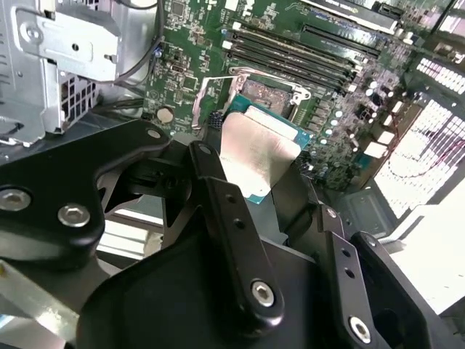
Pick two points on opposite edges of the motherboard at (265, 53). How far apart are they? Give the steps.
Physical span ≈ 28.2 cm
Edge pixels: (165, 20), (397, 98)
Span in the image = √((397 - 165)² + (98 - 20)²) = 245 px
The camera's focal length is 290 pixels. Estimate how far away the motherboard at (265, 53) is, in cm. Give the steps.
Distance = focal length · physical span / span in the image = 290 · 28.2 / 245 = 33.4 cm
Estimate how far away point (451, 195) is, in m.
0.238
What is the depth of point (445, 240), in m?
0.288
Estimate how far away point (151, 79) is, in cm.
34.8
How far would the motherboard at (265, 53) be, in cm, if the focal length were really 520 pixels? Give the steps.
Distance = focal length · physical span / span in the image = 520 · 28.2 / 245 = 59.9 cm
